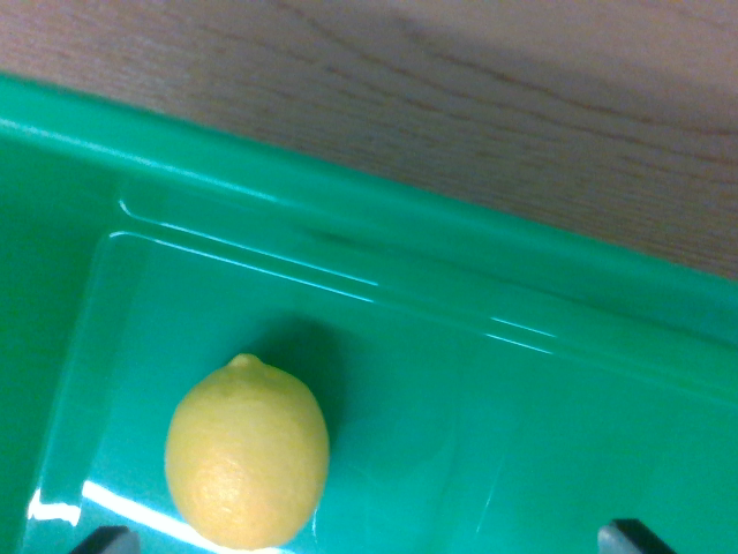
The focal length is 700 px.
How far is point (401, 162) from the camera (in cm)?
26.7
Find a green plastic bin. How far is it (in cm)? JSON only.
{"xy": [524, 383], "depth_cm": 26.6}
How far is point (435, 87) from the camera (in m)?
0.27
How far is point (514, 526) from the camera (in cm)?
26.9
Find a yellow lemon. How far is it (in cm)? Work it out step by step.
Location: (247, 441)
Edge pixels: (173, 418), (320, 494)
Size in pixels = √((320 - 173)² + (494 - 418)²) = 165 px
Actual size ≈ 5.4 cm
Depth = focal length × actual size / size in pixels = 700 × 5.4 / 165 = 22.9 cm
